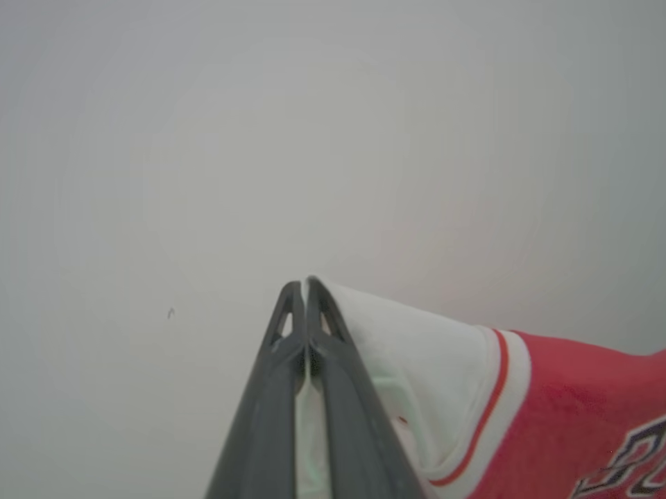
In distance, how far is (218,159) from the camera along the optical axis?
0.29 m

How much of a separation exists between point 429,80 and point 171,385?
1.211ft

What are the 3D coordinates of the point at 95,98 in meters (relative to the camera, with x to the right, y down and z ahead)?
(-0.202, -0.129, 0.268)

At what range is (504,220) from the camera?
34.5cm

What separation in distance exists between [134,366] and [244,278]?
0.12 m

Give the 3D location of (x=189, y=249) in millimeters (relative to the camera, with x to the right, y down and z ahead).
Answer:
(-130, 0, 300)

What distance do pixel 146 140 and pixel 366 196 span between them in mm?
203

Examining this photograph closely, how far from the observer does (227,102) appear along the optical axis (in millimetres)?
290

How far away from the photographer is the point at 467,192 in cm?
34.0

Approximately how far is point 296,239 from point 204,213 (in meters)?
0.09

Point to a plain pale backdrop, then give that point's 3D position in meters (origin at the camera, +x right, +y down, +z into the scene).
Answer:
(71, 137), at (-0.222, -0.095, 0.267)

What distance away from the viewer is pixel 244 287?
31.5 centimetres

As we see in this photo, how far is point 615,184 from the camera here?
35.5 centimetres

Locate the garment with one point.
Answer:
(592, 403)

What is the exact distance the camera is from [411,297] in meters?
0.33

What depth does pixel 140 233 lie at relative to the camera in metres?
0.29
